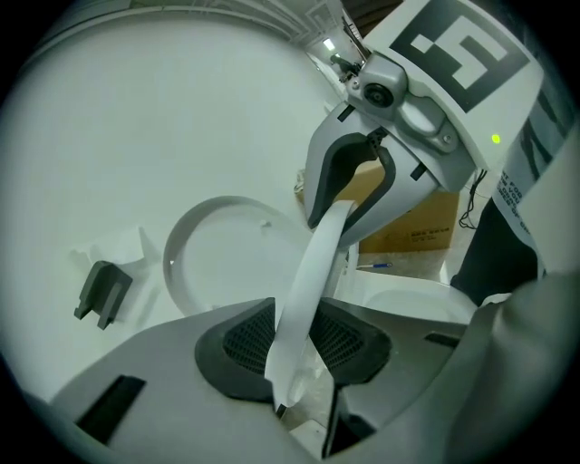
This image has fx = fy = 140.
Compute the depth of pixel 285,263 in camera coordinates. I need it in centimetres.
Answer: Approximately 41 centimetres
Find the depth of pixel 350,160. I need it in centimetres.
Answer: Approximately 12 centimetres
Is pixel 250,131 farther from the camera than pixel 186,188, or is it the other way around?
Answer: Pixel 250,131
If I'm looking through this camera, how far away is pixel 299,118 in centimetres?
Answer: Approximately 96 centimetres
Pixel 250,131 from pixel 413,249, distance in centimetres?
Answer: Approximately 117 centimetres
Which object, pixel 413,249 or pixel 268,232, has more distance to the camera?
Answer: Pixel 413,249
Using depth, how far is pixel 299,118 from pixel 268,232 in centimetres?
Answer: Approximately 112 centimetres
